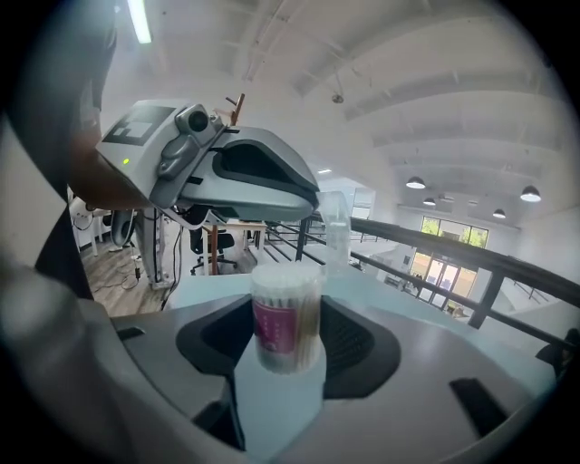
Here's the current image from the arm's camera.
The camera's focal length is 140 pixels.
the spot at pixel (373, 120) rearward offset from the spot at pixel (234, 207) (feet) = 9.2
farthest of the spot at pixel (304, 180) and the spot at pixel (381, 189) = spot at pixel (381, 189)
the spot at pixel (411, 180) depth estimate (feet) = 9.4
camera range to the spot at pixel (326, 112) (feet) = 9.5
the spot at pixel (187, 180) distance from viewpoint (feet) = 0.3
